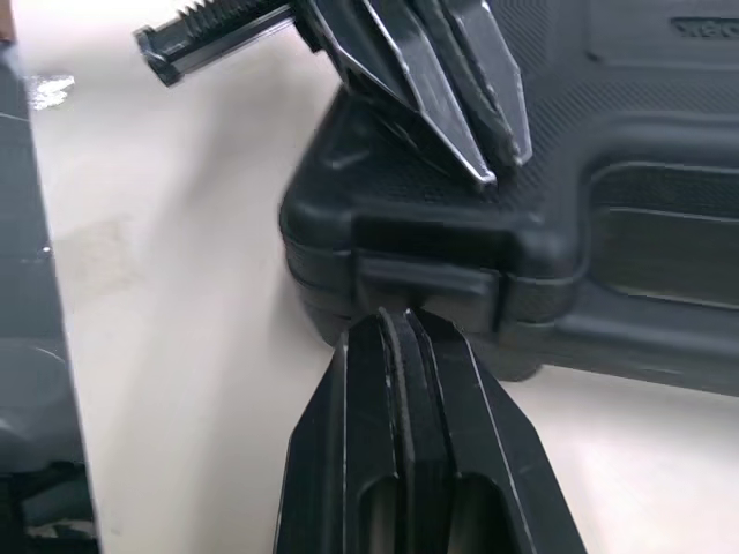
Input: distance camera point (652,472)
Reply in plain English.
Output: Estimated at 10.4 cm.
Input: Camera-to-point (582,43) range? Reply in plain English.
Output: Maybe 12.0 cm.
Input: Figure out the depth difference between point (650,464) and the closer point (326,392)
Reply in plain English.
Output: 3.7 cm, approximately.
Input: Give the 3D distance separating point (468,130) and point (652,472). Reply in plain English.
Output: Close to 8.9 cm.
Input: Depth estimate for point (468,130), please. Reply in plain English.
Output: 8.8 cm.
